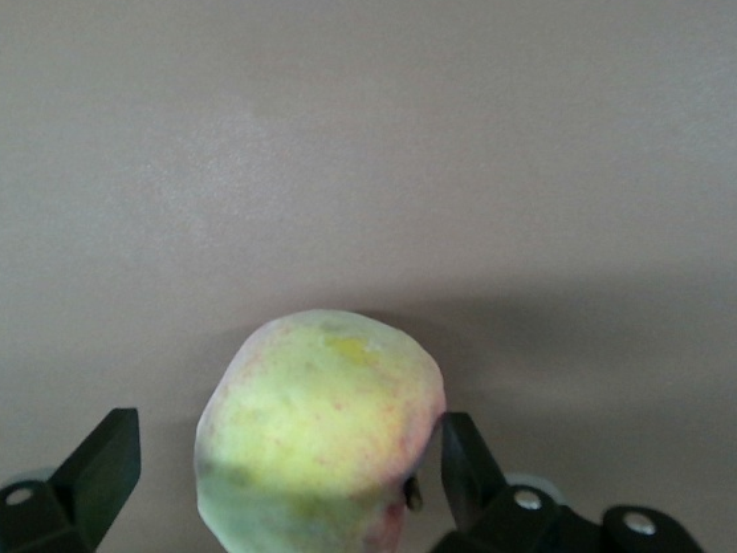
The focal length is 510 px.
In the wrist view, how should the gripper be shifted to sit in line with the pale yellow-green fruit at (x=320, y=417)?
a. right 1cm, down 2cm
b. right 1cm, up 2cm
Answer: b
